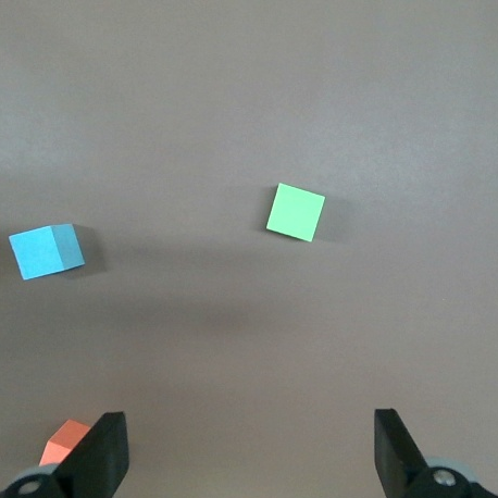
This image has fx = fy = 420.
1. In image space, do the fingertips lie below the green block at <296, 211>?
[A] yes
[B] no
A
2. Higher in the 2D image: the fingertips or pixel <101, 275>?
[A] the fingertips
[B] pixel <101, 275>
B
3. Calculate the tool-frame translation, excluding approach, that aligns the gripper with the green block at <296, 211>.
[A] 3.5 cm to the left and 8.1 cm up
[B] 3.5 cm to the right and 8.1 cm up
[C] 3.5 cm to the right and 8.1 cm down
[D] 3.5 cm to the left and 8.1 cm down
B
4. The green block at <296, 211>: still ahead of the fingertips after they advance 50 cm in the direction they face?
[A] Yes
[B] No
B
